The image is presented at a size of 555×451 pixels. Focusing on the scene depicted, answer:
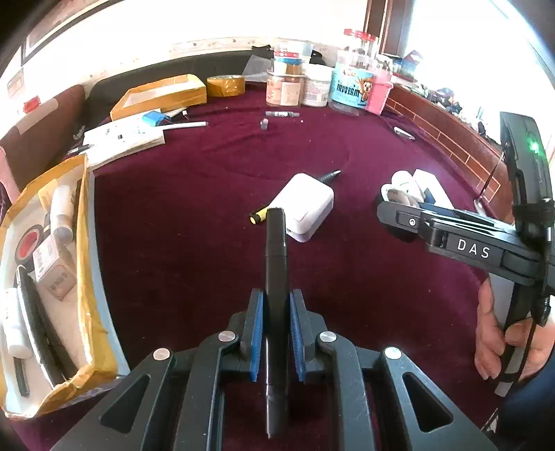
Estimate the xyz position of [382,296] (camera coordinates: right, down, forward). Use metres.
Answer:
(0.088, 0.047, 0.153)

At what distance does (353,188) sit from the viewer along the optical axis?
0.783 feet

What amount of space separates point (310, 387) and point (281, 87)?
0.49 metres

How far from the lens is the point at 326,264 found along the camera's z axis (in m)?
0.17

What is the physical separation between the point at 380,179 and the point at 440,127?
94.2 cm

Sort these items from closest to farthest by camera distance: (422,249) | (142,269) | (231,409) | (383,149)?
(231,409), (142,269), (422,249), (383,149)

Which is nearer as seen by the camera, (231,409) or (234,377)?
(234,377)

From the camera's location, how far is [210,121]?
13.23 inches

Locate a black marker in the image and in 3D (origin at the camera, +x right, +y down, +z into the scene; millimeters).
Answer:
[275,263], at (1, 14, 118)

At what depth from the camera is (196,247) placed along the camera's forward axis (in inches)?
6.64

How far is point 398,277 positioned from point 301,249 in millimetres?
93

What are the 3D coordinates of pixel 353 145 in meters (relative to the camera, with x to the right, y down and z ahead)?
(0.134, -0.159, 0.319)

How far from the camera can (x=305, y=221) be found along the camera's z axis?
0.16 m

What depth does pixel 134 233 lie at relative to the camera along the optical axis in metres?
0.17

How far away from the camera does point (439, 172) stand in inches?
12.68

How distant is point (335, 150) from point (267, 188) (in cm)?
15.1

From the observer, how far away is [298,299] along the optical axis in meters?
0.10

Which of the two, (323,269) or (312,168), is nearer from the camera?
(323,269)

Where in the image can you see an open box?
(83, 243)
